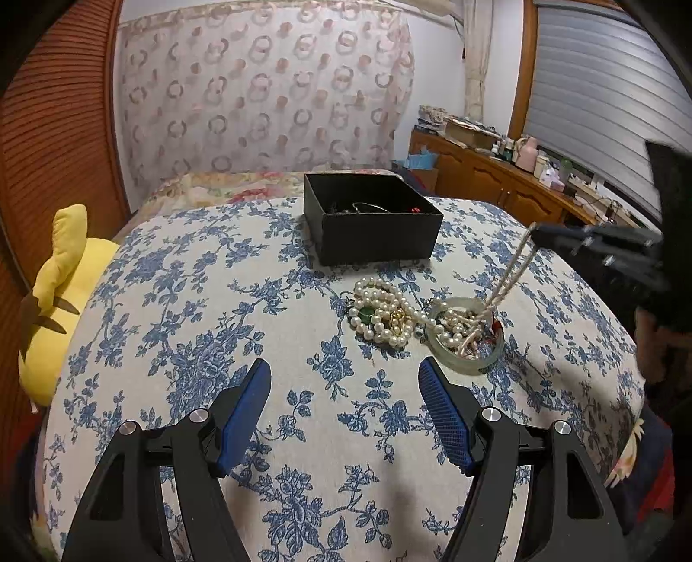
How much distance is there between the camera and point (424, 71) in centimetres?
160.0

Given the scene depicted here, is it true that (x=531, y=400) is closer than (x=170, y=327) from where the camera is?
Yes

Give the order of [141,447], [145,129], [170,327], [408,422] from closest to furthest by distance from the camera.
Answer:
[141,447]
[408,422]
[170,327]
[145,129]

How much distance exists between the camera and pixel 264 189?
1133mm

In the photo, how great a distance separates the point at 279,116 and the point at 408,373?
81.88 inches

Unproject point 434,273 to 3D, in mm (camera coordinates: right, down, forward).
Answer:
(94, -23, 274)

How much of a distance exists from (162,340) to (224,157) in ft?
6.63

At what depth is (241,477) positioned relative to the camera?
11.4cm

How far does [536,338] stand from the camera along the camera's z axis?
0.21 meters

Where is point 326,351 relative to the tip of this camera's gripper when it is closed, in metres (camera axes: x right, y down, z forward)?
(-0.014, 0.006, 0.058)

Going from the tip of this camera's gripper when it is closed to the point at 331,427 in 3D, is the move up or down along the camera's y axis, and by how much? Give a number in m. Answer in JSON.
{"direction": "down", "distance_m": 0.045}

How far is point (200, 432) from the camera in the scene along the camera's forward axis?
0.209 feet

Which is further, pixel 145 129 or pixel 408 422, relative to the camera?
pixel 145 129

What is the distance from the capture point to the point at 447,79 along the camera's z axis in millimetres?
1667

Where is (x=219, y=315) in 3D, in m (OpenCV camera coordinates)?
(-0.105, 0.017, 0.202)

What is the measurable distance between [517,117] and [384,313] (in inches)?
85.01

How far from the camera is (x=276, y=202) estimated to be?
1.215ft

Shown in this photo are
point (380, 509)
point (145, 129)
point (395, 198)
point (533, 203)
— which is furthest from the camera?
point (145, 129)

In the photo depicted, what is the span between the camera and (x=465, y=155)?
1521 millimetres

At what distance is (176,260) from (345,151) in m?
2.07

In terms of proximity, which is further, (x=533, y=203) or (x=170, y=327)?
(x=533, y=203)

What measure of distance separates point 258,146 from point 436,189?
4.653 ft

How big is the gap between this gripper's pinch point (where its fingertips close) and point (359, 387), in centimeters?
4.8

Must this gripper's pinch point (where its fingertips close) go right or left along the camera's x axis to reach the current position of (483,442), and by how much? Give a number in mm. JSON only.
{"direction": "right", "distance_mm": 42}

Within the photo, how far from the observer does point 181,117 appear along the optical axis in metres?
1.34

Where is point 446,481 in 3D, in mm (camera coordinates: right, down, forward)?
(60, 111, 121)

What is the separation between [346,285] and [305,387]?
10.9cm
